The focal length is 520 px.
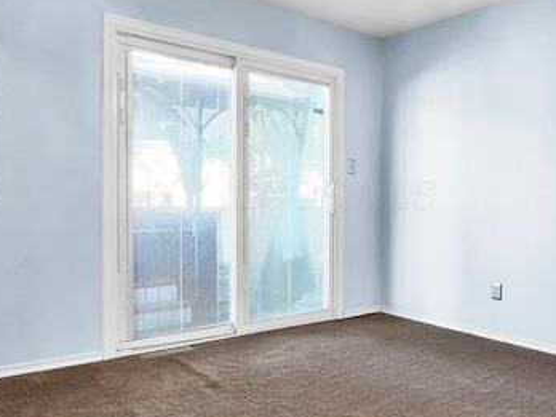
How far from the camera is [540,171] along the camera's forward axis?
11.2ft

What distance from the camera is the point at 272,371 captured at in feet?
10.1

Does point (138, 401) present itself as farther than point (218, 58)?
No

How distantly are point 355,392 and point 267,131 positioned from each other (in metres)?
2.10

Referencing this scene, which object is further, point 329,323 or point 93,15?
point 329,323

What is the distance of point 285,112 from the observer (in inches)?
163

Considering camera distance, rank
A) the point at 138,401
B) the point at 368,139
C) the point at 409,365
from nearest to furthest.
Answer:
the point at 138,401 < the point at 409,365 < the point at 368,139

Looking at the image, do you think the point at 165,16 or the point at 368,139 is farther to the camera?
the point at 368,139

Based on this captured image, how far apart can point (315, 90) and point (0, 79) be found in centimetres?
229

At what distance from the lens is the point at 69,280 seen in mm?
3202

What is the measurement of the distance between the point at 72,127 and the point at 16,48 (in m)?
0.50

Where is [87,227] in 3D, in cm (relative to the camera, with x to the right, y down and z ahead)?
(-113, 11, 325)

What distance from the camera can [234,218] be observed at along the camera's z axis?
384 cm

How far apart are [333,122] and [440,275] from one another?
5.13ft

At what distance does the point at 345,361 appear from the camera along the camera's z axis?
3.25 meters

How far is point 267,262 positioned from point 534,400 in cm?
213

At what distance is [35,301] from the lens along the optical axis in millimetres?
3105

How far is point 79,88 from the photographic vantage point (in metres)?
3.22

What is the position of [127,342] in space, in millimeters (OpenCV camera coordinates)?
(-936, 844, 3423)

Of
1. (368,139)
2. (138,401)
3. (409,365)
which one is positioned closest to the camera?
(138,401)

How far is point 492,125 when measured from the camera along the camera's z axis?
12.2ft

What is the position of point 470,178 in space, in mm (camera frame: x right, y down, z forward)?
(1496, -235, 3873)

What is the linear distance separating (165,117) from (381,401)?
2247mm
